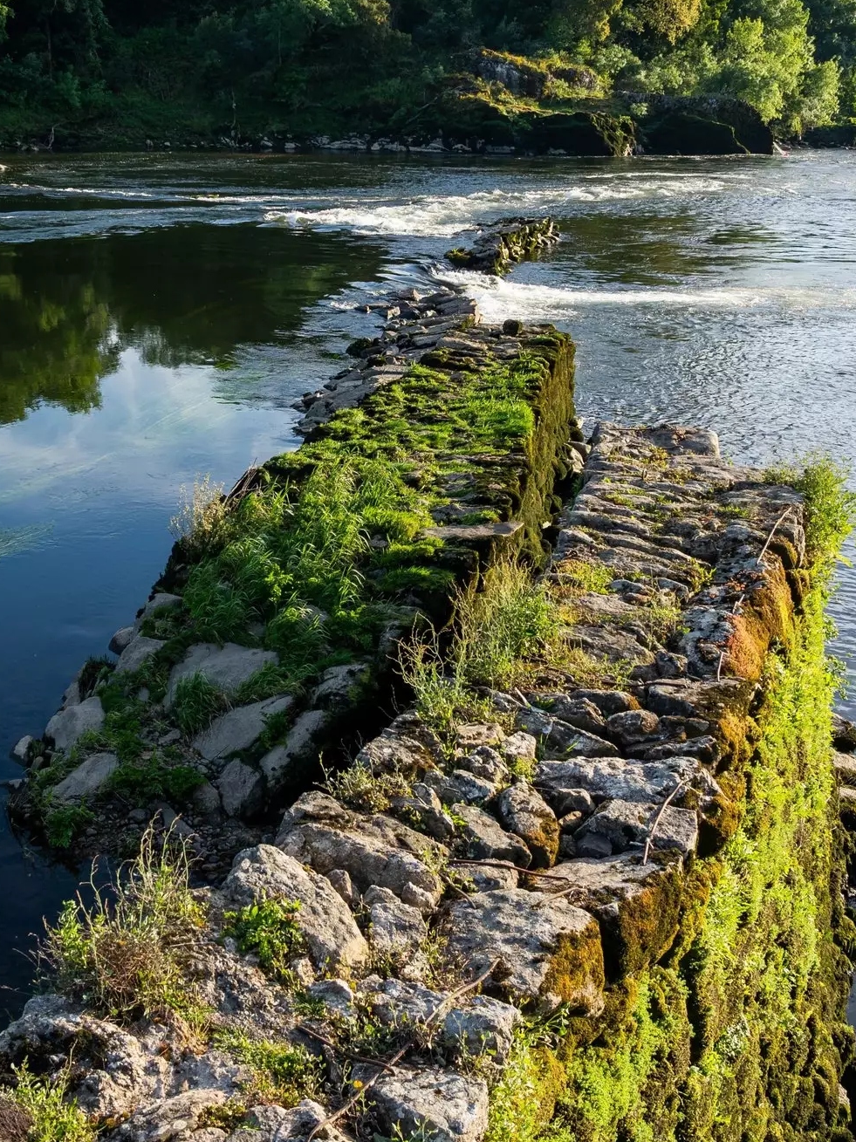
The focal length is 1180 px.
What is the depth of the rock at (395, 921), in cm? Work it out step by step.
Endpoints: (387, 888), (387, 955)
Real size ≈ 26.0 cm
Size in the image = 955 − 888 = 67 px
Depth = focal length × real size ÷ size in the image = 1180 × 26.0 ÷ 67 = 457.9 cm
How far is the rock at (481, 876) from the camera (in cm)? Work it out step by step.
Endpoints: (451, 874), (520, 871)
Real size ≈ 28.3 cm
Size in the image = √((520 − 451)² + (874 − 871)²) = 69 px
Depth = focal length × real size ÷ size in the image = 1180 × 28.3 ÷ 69 = 484.0 cm
